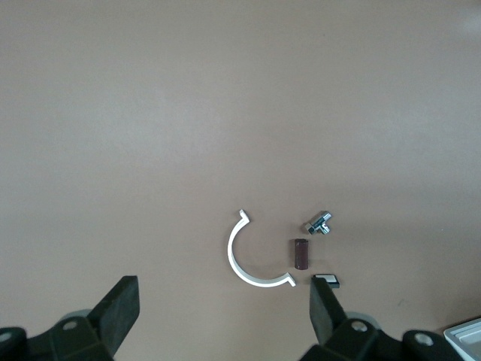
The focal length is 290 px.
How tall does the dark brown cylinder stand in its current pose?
approximately 0.018 meters
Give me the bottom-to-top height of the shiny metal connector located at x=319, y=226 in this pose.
approximately 0.015 meters
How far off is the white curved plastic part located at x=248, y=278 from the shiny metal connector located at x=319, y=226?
approximately 0.193 meters
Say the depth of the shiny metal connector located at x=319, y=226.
approximately 0.621 meters
